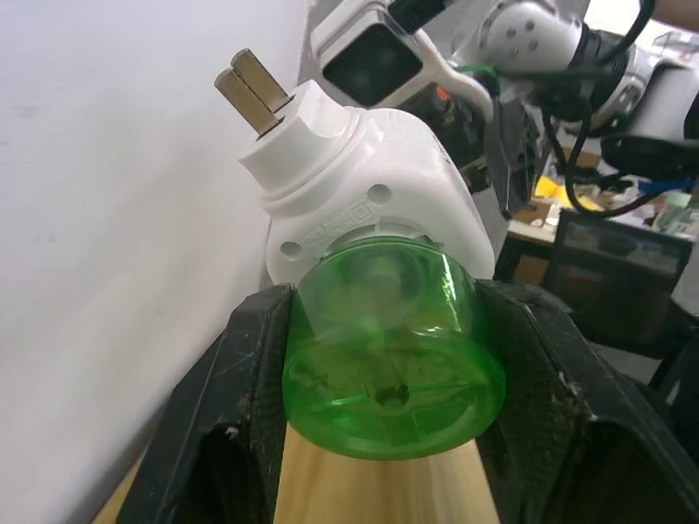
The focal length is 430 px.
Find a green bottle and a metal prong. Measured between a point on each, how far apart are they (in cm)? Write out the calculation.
Green bottle: at (394, 377), depth ≈ 8.0 cm
Metal prong: at (270, 87), depth ≈ 11.7 cm
Offset across the image ≈ 7.5 cm
Depth offset = 11.7 - 8.0 = 3.7 cm
Distance = √(offset across the image² + depth offset²) = √(7.5² + 3.7²) = 8.4 cm
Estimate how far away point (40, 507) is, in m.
0.263
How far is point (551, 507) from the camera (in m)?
0.066
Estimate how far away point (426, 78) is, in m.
0.203
